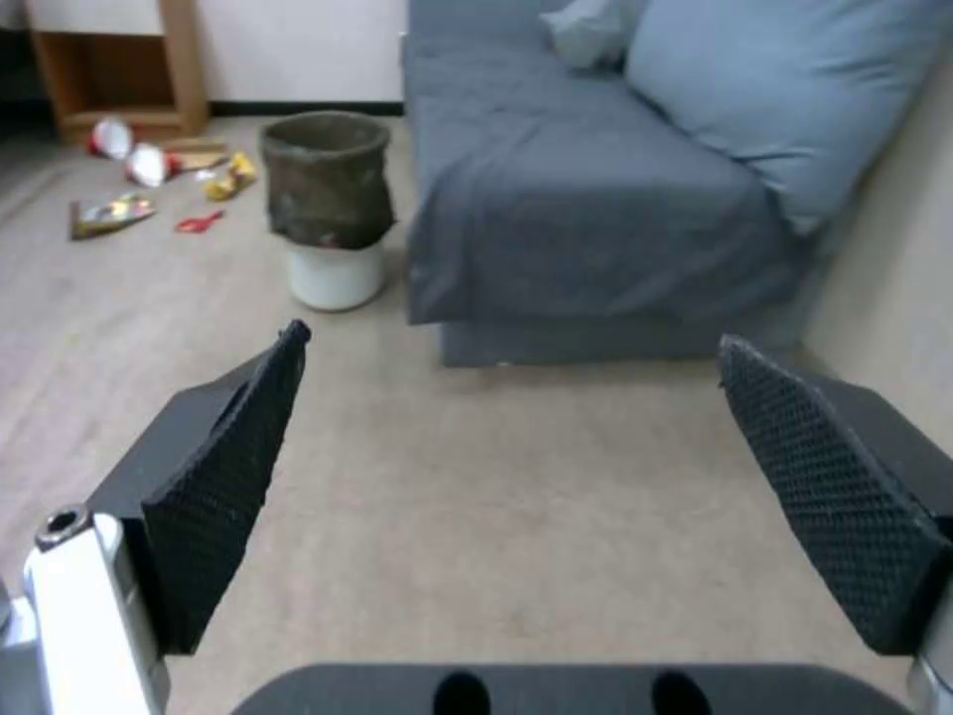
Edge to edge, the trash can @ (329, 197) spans 23.3cm.
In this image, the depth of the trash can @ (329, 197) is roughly 88.4cm.
